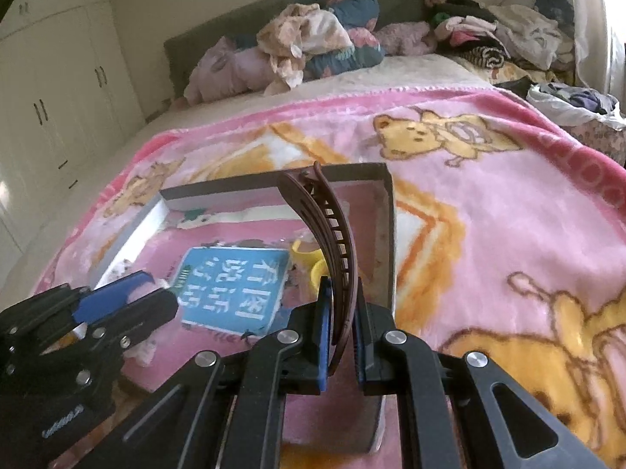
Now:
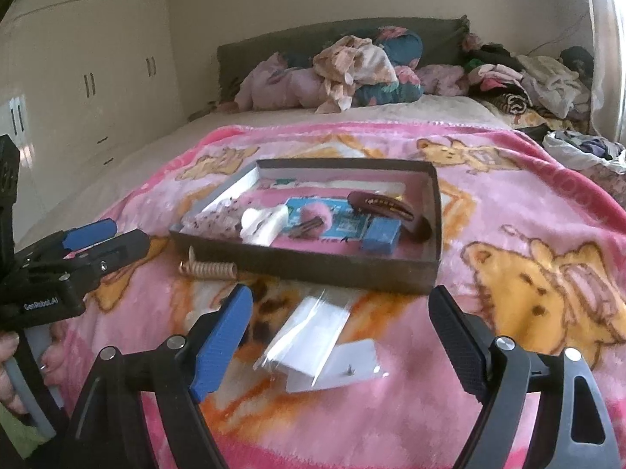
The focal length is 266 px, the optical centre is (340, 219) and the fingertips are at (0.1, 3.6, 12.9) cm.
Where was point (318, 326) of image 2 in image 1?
out of view
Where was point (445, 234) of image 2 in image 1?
[409, 314]
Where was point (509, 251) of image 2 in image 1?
[521, 337]
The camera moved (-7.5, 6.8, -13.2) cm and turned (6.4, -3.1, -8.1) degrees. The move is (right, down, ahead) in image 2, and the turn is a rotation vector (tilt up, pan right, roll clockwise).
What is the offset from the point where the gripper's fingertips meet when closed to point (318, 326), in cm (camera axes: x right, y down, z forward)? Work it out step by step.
Match in image 1: out of view, so can't triangulate
Estimated depth ~ 18.3 cm
Right of the camera ~ -1.6 cm
Down from the camera ~ 7.8 cm
From the fingertips = (right, down, depth) - fingertips = (-1.6, 7.8, 18.3) - (0.1, 3.6, 12.9) = (-1.7, 4.2, 5.4) cm
Between the fingers? no
